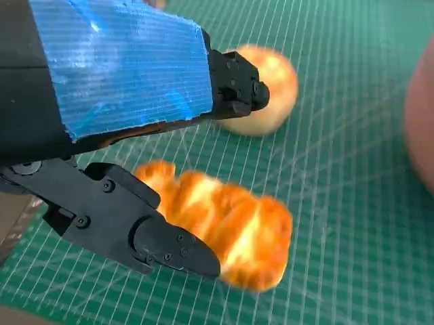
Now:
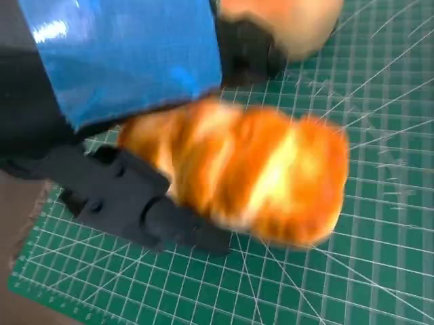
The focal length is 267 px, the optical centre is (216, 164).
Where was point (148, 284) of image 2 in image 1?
[135, 295]
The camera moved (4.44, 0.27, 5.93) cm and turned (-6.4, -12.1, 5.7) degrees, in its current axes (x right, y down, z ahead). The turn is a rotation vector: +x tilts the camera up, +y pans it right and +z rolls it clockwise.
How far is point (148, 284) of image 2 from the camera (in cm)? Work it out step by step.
In image 1: (135, 295)
Lens distortion: small
Corrected for the turn = (135, 295) rotated by (6.4, 12.1, -5.7) degrees = (207, 260)
Shift in x = 207 - 148 = 59 px
Pixels from centre = 207 - 216 = -9 px
Depth = (focal length × move right - pixels from centre × move ahead) / shift = (267 × 4.44 - (-9) × 5.93) / 59 = (1185.48 - (-53.37)) / 59 = 1238.85 / 59 = 21.0 cm
